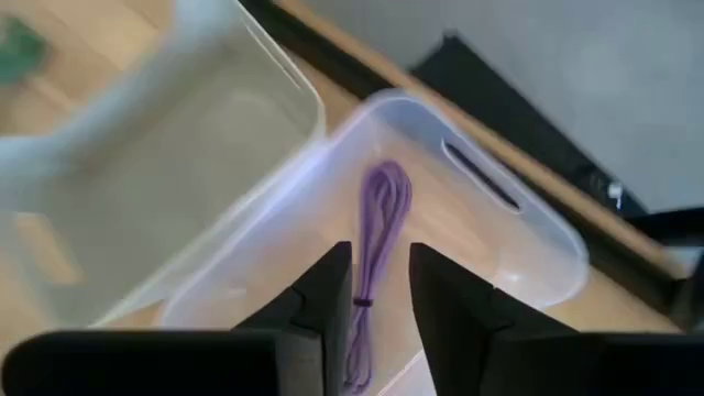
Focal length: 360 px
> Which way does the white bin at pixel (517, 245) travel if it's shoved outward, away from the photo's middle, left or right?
Right.
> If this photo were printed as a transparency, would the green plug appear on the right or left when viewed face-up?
Left.
